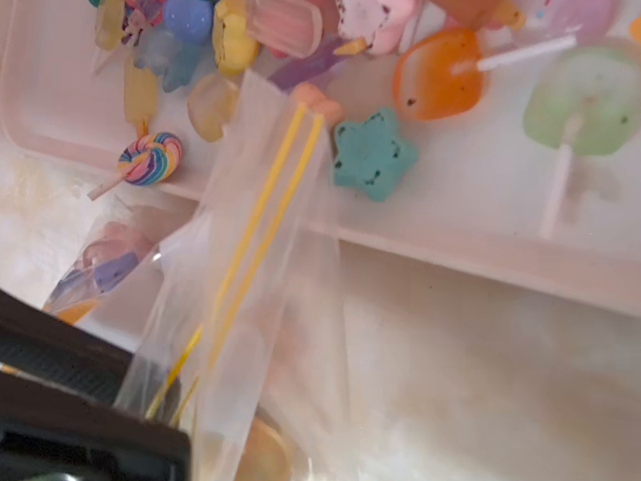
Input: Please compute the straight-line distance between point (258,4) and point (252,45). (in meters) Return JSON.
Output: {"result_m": 0.014}
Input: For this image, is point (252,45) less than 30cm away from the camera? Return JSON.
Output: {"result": true}
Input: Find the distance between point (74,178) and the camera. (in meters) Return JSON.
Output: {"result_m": 0.235}
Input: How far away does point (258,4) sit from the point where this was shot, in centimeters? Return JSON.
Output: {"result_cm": 16.6}
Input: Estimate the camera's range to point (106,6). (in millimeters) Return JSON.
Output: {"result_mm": 205}
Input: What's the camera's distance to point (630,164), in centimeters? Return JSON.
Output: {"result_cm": 14.0}
